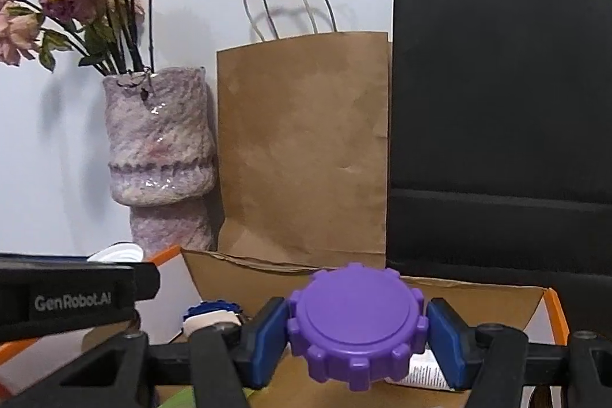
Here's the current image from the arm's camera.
(1) With the camera turning leftward, would whatever is at the centre of the current view leave the shot later or earlier than the mottled vase?
Solution: earlier
(2) Suppose the mottled vase is moved to where the purple ridged lid now sits. Which way does it go in the image, right or left?
Solution: right
(3) Suppose someone insists the purple ridged lid is not farther from the camera than the mottled vase. Are they right or wrong?
Solution: right
(4) In a depth map coloured red for near and blue for far, would the mottled vase be bluer than the purple ridged lid?
Solution: yes
(5) Which side of the frame should the arm head for if it wants to avoid the black paper bag @ (x=538, y=103): right or left?
Solution: left
